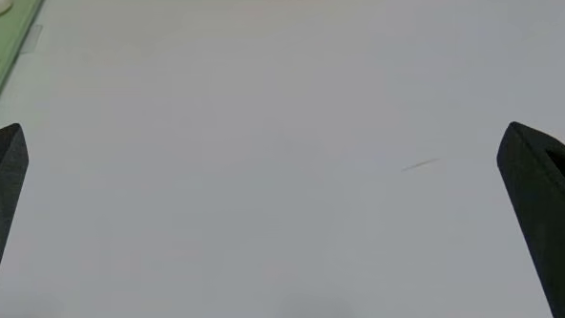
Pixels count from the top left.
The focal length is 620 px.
distance the surface at (456, 113) and the surface at (313, 57)
Answer in a sentence. Measured in 3D, the distance from the surface at (456, 113) to the surface at (313, 57) is 0.080 m.
Camera distance of the surface at (215, 302)? Answer in a sentence. In camera coordinates, the surface at (215, 302) has a depth of 0.218 m.
Compared with the surface at (139, 290), is the surface at (313, 57) closer to the camera? Write 1 for yes and 0 for no. 0
In this picture, how far from the camera is the surface at (380, 265)? Answer in a sentence. In camera coordinates, the surface at (380, 265) has a depth of 0.237 m.
Give an estimate of the distance between the surface at (350, 130) and the surface at (380, 265). Answer in a sentence. As the crow flies, the surface at (350, 130) to the surface at (380, 265) is 0.081 m.
Give me the depth of the surface at (530, 195). Answer in a sentence. In camera coordinates, the surface at (530, 195) has a depth of 0.113 m.
What's the range from the camera to the surface at (456, 113)? Answer in a sentence. As far as I can tell, the surface at (456, 113) is 0.312 m from the camera.
Where along the depth axis is the surface at (350, 130), counting from the camera? Answer in a sentence. The distance between the lens and the surface at (350, 130) is 0.297 m.
